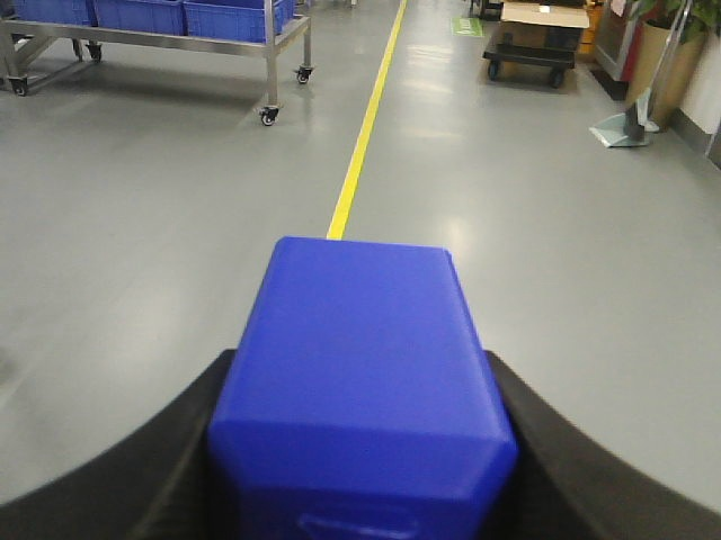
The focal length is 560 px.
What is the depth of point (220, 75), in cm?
348.9
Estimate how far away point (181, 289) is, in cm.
173.3
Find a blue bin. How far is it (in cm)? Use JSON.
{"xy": [361, 316], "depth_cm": 12.5}
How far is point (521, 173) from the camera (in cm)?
255.4
